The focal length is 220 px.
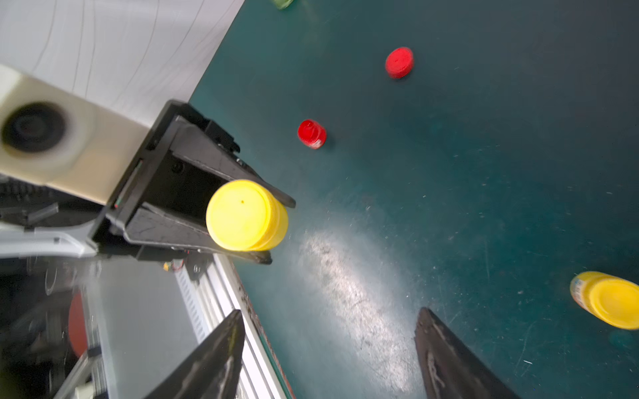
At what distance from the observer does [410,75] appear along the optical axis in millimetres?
306

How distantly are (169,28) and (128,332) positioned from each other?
67.2cm

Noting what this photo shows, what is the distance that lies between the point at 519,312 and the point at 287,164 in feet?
1.13

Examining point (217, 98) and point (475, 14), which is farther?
point (217, 98)

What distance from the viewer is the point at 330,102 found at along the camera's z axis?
36.2 centimetres

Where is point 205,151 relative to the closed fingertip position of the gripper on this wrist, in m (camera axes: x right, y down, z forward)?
(-0.076, -0.076, 0.046)

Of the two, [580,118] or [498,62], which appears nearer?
[580,118]

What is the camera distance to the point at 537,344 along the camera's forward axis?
21.1 cm

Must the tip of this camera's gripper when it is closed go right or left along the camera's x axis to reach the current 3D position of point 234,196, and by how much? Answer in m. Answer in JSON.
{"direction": "left", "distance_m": 0.045}

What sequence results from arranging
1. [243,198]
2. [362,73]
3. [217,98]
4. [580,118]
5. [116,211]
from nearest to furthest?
[243,198] < [116,211] < [580,118] < [362,73] < [217,98]

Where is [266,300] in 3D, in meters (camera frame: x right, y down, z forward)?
(-0.097, 0.161, 0.369)

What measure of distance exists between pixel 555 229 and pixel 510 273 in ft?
0.18

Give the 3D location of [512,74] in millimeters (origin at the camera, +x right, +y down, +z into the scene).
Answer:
(210, -126, 251)

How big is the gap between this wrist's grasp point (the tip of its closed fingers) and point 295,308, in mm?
272

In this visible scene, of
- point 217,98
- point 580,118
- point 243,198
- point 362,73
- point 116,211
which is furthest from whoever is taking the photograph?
point 217,98

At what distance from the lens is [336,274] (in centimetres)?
31.6

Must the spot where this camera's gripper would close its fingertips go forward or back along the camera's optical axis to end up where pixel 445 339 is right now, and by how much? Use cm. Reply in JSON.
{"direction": "back", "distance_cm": 1.8}

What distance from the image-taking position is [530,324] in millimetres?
215

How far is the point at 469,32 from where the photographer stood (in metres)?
0.28

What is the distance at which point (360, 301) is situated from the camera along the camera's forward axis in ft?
0.97

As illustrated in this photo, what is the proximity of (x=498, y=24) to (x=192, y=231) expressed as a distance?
37.5 cm

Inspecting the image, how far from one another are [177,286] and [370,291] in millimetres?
429

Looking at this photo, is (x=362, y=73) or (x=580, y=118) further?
(x=362, y=73)

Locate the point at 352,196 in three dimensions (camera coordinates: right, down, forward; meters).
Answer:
(0.040, 0.001, 0.321)

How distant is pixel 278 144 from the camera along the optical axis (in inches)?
15.92

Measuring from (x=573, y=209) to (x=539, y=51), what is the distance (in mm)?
162

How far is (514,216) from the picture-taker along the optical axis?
0.763 feet
